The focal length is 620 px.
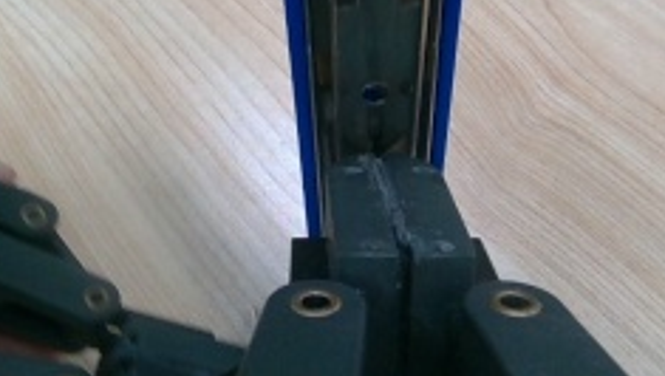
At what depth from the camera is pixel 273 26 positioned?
238 millimetres

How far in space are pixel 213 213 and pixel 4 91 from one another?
98 mm

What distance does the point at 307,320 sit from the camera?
68 mm

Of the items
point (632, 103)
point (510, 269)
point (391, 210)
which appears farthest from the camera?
point (632, 103)

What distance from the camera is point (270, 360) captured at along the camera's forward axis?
0.203 ft

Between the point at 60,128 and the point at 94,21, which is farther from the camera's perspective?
the point at 94,21

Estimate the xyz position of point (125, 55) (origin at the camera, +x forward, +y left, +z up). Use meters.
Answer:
(0.233, 0.079, 0.051)

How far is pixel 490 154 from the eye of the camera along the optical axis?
0.683ft

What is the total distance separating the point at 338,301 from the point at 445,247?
0.64 inches

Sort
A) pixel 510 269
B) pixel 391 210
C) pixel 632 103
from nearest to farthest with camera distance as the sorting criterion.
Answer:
pixel 391 210
pixel 510 269
pixel 632 103

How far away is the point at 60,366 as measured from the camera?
0.115 metres

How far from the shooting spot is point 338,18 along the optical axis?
3.69 inches

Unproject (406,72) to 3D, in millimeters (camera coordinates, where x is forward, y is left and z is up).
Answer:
(100, -12, 19)

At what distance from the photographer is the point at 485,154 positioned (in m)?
0.208

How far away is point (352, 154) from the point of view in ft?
0.373

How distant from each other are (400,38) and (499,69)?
0.461ft

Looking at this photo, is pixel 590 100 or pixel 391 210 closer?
pixel 391 210

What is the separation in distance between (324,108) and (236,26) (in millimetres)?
146

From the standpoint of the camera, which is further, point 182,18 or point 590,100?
point 182,18

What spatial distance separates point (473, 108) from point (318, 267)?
14.7cm

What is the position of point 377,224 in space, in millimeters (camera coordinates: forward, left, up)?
(85, -6, -5)

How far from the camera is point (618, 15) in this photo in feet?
0.778

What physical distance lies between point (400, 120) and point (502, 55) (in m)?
0.136
